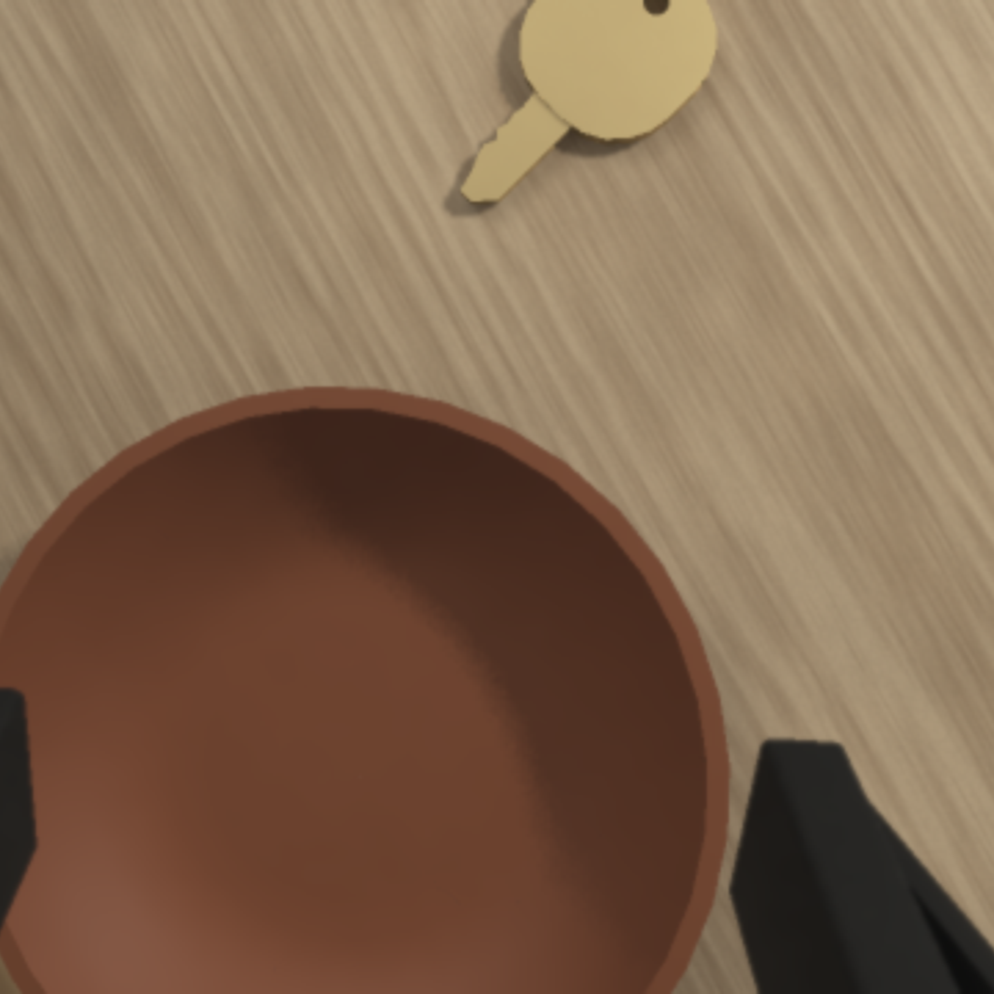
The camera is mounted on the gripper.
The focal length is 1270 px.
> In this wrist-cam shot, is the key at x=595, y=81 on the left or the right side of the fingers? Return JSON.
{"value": "right"}
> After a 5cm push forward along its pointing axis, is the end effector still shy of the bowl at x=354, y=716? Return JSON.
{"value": true}
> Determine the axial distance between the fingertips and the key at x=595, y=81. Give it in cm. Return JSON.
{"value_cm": 10.7}
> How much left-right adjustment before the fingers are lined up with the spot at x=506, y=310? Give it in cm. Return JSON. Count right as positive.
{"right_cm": 1.4}
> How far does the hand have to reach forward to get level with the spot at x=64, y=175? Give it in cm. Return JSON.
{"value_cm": 11.1}
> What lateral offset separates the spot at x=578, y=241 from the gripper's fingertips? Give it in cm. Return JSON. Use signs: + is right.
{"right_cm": 2.5}
